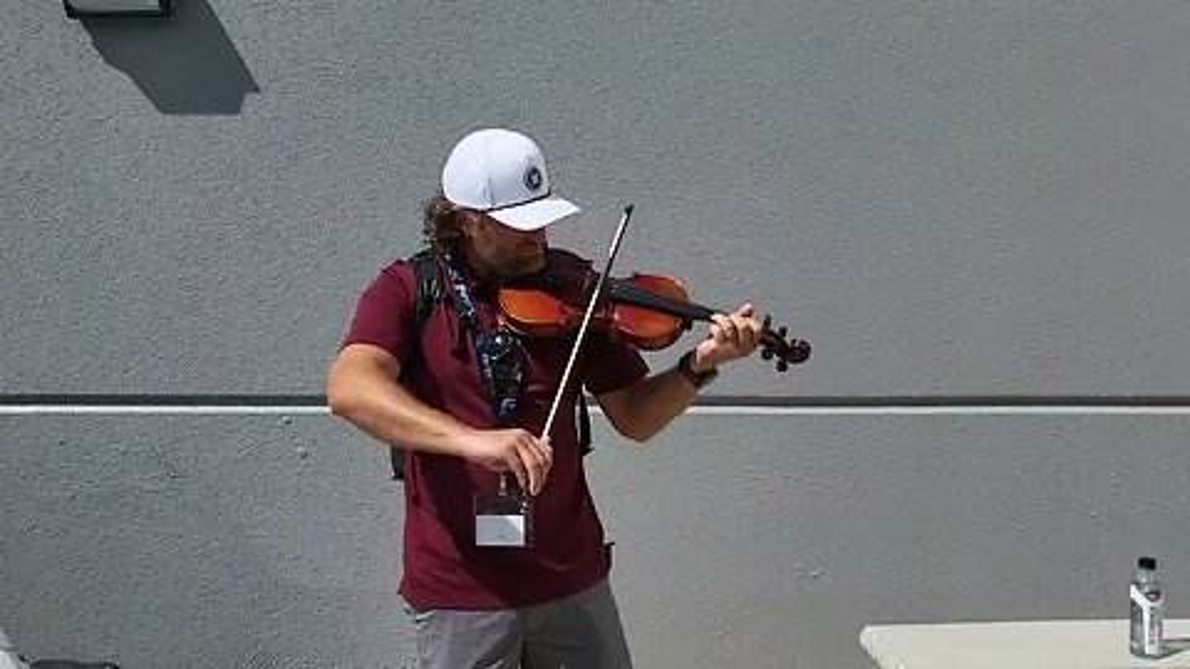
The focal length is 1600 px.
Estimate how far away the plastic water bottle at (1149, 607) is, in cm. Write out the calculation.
Edges: (1146, 556), (1146, 659)
Real span ≈ 21.2 cm
Apparent span = 659 - 556 = 103 px
Distance = focal length · real span / apparent span = 1600 · 21.2 / 103 = 329.3 cm
